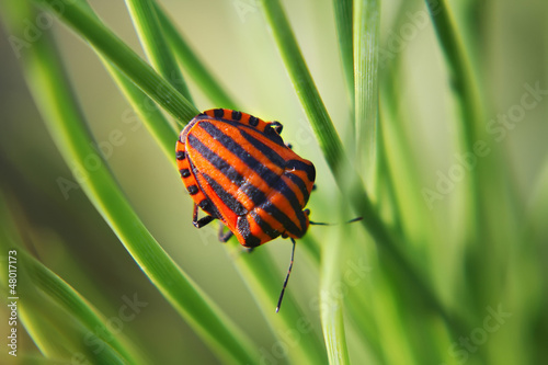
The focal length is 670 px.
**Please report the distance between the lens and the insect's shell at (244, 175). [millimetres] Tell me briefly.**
Along the camera's viewing axis, the insect's shell at (244, 175) is 42 mm out.

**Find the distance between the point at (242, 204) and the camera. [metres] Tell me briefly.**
The z-distance from the camera to the point at (242, 204) is 0.04 m.

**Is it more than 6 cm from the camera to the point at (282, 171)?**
No

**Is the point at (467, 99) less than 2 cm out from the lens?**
No

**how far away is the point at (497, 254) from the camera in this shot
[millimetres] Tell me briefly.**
From the lens, the point at (497, 254) is about 43 mm away.

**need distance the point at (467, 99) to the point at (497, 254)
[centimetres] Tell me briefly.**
The Euclidean distance from the point at (467, 99) to the point at (497, 254) measures 1 cm.

